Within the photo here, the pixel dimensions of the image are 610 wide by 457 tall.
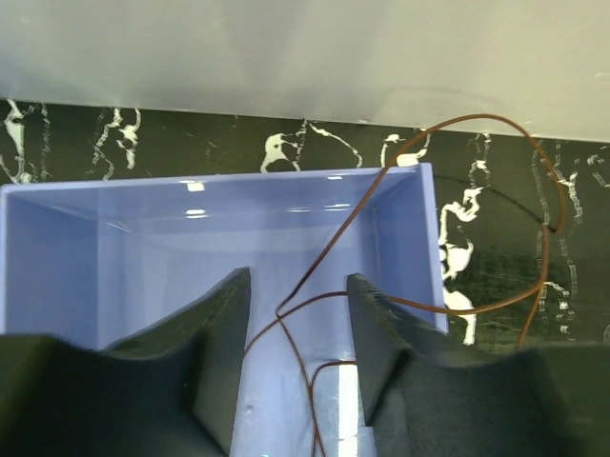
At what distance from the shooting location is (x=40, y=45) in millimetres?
160

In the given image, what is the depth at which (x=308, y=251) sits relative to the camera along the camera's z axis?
21.1cm

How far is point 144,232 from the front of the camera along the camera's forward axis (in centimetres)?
20.7

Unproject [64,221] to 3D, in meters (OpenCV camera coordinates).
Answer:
(-0.114, -0.005, 0.173)

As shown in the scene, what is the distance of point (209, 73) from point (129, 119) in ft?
0.242

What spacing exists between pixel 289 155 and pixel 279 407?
0.467ft

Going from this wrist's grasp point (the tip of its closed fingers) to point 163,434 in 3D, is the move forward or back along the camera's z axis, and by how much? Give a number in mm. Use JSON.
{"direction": "back", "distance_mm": 89}

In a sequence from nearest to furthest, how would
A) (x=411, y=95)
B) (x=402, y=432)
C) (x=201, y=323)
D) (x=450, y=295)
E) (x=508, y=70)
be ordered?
(x=402, y=432) < (x=201, y=323) < (x=508, y=70) < (x=411, y=95) < (x=450, y=295)

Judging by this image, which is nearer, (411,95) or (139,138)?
(411,95)

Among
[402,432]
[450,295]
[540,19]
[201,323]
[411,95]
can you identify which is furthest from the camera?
[450,295]

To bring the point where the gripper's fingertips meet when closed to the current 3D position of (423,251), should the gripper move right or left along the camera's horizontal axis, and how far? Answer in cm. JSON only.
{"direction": "right", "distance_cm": 4.8}

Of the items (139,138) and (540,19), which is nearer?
(540,19)

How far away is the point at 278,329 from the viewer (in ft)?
0.675

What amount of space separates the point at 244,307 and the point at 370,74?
4.70 inches

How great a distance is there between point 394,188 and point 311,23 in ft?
0.257

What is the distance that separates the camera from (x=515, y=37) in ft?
0.456

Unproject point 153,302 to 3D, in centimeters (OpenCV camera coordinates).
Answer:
(-8.4, 3.9, 20.4)

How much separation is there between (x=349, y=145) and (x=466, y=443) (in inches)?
7.71

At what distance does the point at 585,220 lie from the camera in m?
0.226

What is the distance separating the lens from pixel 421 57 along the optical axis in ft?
0.509

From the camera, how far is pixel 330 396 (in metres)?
0.202

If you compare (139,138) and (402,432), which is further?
(139,138)

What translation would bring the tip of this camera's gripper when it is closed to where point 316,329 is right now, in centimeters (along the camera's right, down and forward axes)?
(0.8, 3.5, 5.7)

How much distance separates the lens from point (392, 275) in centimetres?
19.0

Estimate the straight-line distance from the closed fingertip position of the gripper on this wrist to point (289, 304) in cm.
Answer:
6.3

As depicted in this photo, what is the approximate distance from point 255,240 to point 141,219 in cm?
6.5

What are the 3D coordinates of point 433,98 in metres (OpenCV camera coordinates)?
(0.066, -0.069, 0.191)
